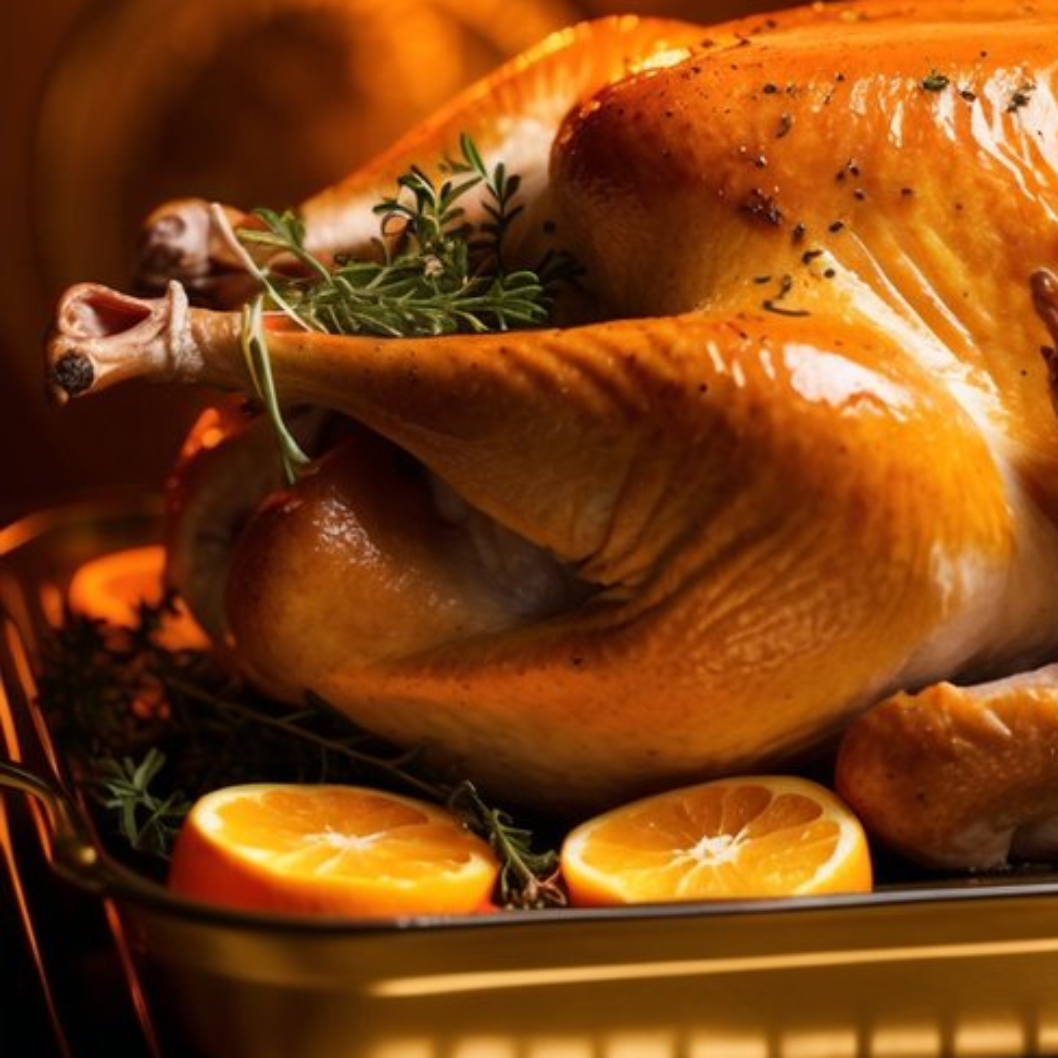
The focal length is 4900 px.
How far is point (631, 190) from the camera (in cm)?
130.0
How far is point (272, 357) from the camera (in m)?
1.26
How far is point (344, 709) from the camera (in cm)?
129.2
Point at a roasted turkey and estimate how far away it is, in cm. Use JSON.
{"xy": [874, 433], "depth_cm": 123.9}
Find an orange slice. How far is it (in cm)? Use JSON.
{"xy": [329, 854], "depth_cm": 124.9}
